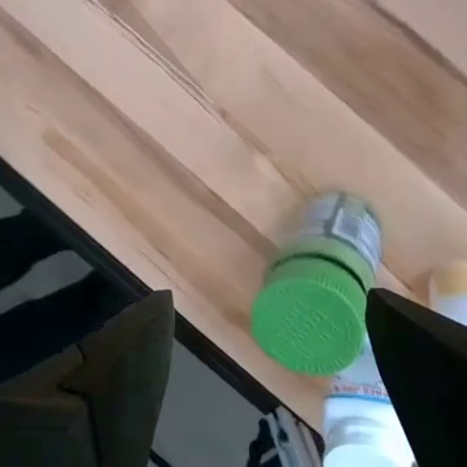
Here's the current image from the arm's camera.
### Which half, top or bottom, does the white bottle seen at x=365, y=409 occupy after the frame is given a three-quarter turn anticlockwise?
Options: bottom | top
bottom

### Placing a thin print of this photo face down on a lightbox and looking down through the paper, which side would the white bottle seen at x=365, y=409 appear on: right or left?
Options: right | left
left

